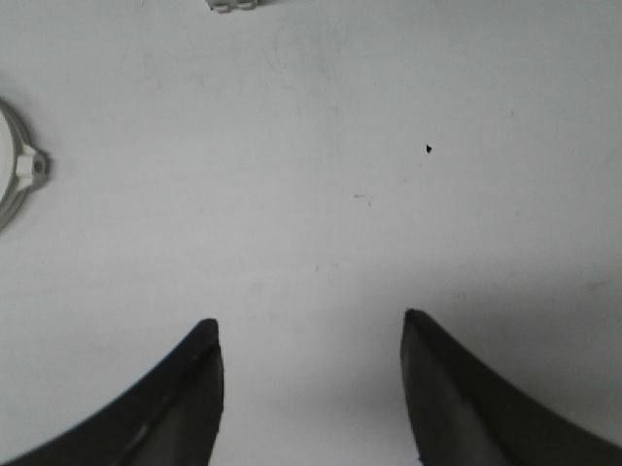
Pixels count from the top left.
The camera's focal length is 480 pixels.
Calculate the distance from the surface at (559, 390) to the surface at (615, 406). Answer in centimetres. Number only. 3.4
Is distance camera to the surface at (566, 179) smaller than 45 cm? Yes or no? yes
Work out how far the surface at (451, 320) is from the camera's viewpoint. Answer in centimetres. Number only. 30.8
